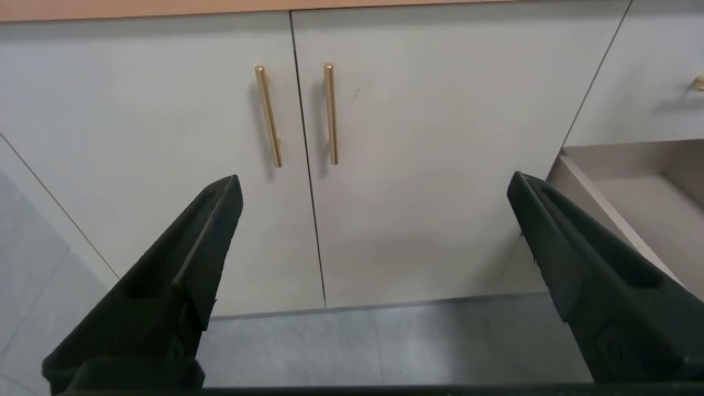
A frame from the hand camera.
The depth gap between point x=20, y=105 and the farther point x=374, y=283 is thirty-six centimetres.
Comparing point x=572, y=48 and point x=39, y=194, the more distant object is point x=39, y=194.
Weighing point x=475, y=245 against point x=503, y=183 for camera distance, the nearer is point x=503, y=183.
